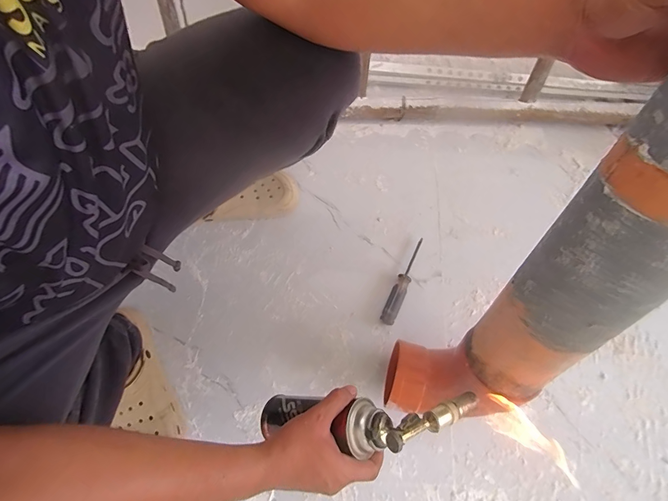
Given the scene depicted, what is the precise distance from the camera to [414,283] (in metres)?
0.707

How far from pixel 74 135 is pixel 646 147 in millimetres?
391

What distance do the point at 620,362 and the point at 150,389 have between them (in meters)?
0.884

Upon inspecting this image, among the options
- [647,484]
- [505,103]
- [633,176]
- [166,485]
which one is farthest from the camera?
[505,103]

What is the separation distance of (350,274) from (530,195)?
45.3 centimetres

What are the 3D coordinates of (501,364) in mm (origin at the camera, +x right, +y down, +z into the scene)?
(206, 140, 416)

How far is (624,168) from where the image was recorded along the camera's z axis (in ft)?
0.840

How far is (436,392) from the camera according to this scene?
0.538m

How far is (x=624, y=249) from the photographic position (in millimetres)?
268

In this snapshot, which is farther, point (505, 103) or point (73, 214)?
point (505, 103)

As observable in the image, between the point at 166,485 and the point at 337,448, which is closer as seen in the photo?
the point at 166,485

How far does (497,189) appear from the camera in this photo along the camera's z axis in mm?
780

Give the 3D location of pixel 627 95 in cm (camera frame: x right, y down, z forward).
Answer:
(72.0, -38.1, 83.4)

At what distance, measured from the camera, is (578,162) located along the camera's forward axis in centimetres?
79.3

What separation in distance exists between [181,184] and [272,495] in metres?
0.542

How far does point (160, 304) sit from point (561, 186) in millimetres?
903

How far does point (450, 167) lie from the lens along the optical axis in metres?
0.788

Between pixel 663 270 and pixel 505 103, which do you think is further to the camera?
pixel 505 103

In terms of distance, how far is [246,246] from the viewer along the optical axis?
2.358ft

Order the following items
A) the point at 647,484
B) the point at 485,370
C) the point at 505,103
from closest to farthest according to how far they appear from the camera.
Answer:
the point at 485,370, the point at 647,484, the point at 505,103

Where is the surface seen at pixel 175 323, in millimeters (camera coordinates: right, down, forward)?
(-312, 144, 670)

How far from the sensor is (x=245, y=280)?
0.699m

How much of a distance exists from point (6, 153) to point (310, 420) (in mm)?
353
